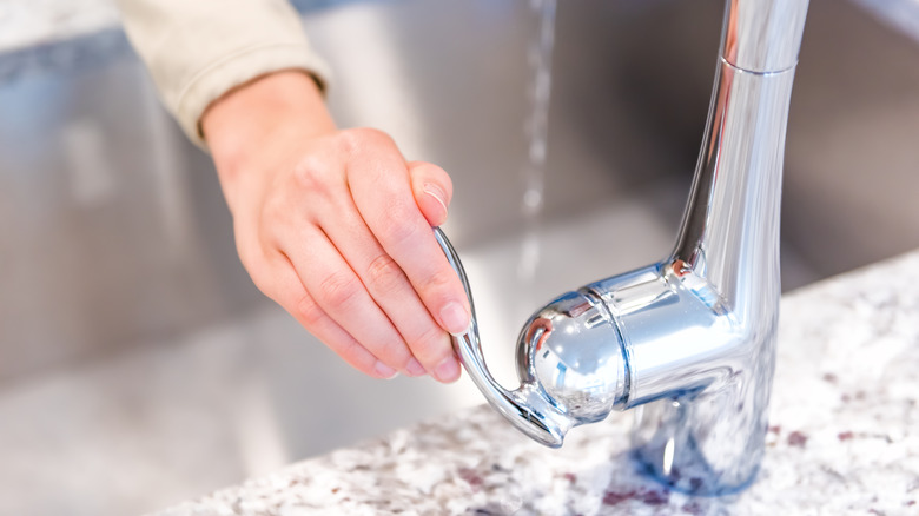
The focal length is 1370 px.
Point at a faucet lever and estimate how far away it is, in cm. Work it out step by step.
Pixel: (502, 399)
Endpoints: (434, 230), (551, 447)
Span in the image = sqrt((551 - 434)^2 + (447 - 230)^2) = 247 px
Real span: about 8.7 cm
Depth = focal length * real span / span in the image = 1370 * 8.7 / 247 = 48.3 cm
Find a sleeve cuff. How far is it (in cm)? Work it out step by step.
Pixel: (240, 75)
Endpoints: (176, 107), (310, 48)
Span in the image = sqrt((310 - 176)^2 + (107 - 48)^2) = 146 px
Real span: about 7.3 cm
Depth = focal length * real span / span in the image = 1370 * 7.3 / 146 = 68.5 cm
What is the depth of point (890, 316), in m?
0.609
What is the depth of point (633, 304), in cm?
48.0
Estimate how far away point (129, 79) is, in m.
0.830
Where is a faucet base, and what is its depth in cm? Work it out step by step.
Pixel: (700, 443)
Endpoints: (632, 437), (764, 448)
Span in the image = sqrt((764 - 632)^2 + (448 - 437)^2) = 132 px
Real span: about 5.1 cm
Depth = focal length * real span / span in the image = 1370 * 5.1 / 132 = 52.9 cm
